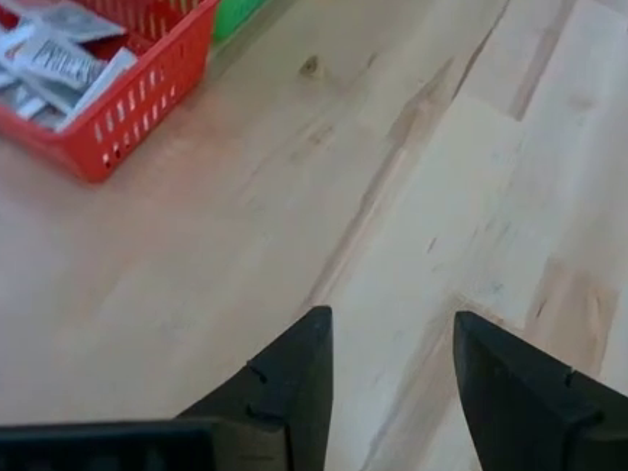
<question>Point (x=148, y=397): less than 40 cm from camera? Answer yes or no.</question>
<answer>Yes.</answer>
<question>Which is the more distant of point (x=61, y=407) and point (x=390, y=210)?</question>
<answer>It would be point (x=390, y=210).</answer>
<question>How far apart are point (x=148, y=397) and point (x=605, y=403) in real space, point to point?</question>
<answer>I get 17.8 cm.</answer>
<question>Which is at a greater distance from the camera, point (x=605, y=403) or point (x=305, y=90)?</question>
<answer>That's point (x=305, y=90).</answer>
